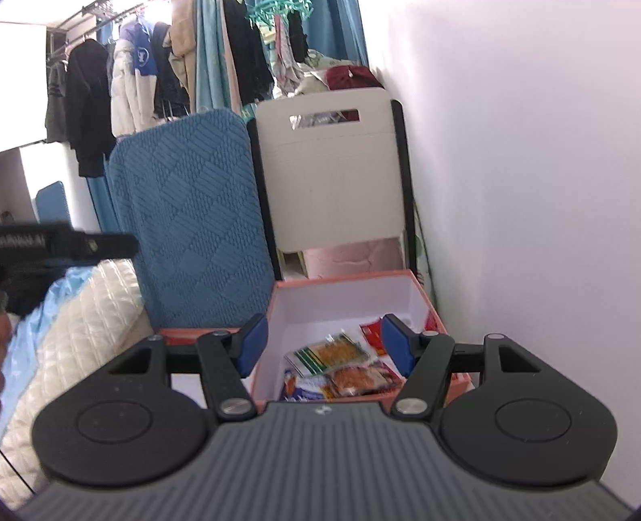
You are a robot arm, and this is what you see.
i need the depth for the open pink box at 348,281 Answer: 0.618m.
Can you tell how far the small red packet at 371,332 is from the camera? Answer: The depth is 0.589m.
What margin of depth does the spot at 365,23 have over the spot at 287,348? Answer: It's 0.669m deeper.
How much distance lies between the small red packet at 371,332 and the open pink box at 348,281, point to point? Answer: Roughly 0.115m in a straight line.
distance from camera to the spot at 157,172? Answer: Roughly 0.547m from the viewpoint.
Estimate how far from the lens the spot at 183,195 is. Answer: Depth: 0.565m.
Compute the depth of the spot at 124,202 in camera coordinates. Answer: It's about 0.569m away.
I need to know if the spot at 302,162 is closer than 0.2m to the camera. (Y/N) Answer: N
